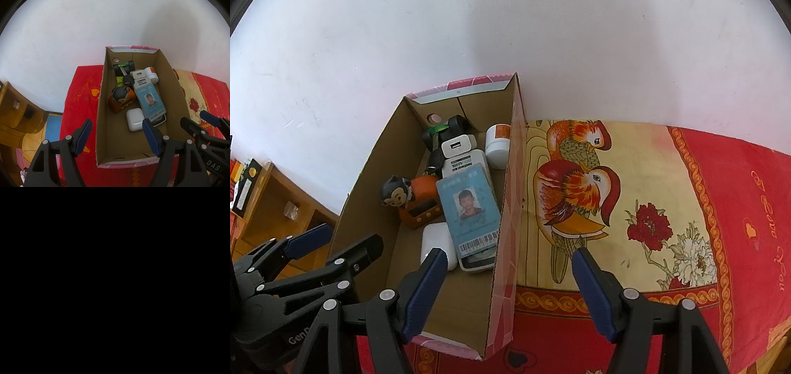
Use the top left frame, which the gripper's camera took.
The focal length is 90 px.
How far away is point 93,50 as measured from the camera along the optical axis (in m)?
0.282

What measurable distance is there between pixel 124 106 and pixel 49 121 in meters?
1.197

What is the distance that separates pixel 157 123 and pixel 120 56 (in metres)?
0.217

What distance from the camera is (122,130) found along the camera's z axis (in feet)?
0.668

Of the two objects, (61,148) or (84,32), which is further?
(84,32)

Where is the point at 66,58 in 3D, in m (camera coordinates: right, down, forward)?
(-0.213, -0.173, 0.319)

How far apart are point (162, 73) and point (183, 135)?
6.63 inches

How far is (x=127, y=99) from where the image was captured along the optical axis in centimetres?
19.2

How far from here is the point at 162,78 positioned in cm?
21.7

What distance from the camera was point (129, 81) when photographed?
0.217m

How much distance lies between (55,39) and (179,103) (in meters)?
0.440

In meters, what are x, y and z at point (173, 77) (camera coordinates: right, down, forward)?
(0.135, -0.048, 0.168)

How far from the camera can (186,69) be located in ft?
0.925

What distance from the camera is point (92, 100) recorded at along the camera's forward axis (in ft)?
0.822

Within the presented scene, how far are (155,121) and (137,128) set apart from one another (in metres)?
0.050

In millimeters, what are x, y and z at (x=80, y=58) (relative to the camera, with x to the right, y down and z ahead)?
(-143, -163, 318)

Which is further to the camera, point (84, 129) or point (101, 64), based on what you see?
point (101, 64)

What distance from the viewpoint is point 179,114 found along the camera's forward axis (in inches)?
5.95

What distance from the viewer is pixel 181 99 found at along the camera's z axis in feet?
0.469

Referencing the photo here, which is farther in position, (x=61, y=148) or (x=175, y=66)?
(x=175, y=66)

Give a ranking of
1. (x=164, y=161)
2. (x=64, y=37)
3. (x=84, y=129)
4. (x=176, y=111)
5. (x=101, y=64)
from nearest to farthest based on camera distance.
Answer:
(x=164, y=161) → (x=84, y=129) → (x=176, y=111) → (x=64, y=37) → (x=101, y=64)

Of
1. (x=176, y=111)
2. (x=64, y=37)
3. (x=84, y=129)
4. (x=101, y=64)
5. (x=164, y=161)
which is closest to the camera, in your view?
(x=164, y=161)

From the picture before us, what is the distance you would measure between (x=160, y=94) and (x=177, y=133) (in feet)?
0.407
